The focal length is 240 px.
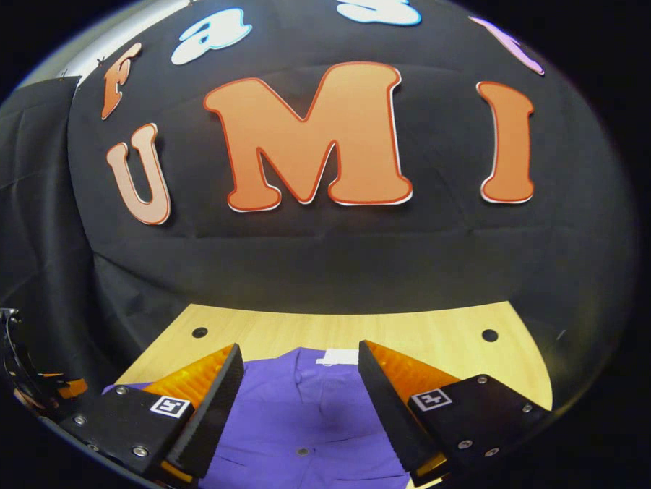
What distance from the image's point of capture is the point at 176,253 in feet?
1.826

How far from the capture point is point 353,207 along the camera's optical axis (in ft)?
1.412

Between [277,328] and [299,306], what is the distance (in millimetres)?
95

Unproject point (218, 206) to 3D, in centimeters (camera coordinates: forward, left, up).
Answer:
(46.0, 22.9, 9.5)

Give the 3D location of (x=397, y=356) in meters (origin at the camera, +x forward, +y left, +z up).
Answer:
(0.119, -0.046, -0.074)

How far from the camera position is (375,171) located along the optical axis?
1.251 feet

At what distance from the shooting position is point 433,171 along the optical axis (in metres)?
0.369

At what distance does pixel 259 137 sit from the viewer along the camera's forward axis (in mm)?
361

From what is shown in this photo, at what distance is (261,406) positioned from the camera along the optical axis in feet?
1.130

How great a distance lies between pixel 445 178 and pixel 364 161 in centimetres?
15.6

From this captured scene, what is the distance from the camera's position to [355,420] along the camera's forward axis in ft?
1.018

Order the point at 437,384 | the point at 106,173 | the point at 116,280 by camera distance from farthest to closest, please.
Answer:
the point at 116,280 → the point at 106,173 → the point at 437,384

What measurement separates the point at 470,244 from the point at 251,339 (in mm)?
612

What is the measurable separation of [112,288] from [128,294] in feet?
0.287

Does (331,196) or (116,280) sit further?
(116,280)

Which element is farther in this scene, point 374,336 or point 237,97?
point 374,336

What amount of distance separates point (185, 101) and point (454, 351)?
87.7 cm

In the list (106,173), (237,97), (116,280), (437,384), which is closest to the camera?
(437,384)

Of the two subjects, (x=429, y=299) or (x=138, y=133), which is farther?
(x=429, y=299)

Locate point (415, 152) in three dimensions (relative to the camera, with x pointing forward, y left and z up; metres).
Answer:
(0.353, -0.160, 0.178)

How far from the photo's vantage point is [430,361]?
441 millimetres

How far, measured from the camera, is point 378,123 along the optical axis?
33.0 cm

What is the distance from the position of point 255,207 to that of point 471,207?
44.1 cm
